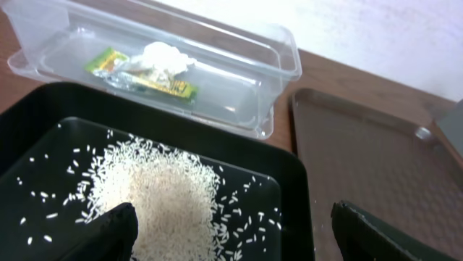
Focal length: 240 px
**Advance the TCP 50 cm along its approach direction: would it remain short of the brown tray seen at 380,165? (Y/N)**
N.

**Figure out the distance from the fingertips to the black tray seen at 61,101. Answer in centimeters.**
23.1 cm.

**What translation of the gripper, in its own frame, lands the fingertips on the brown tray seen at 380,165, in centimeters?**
Right 22.0 cm, down 12.8 cm, forward 22.0 cm.

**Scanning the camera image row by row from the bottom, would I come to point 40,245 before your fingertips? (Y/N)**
Y.

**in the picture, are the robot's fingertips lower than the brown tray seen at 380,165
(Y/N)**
Y.

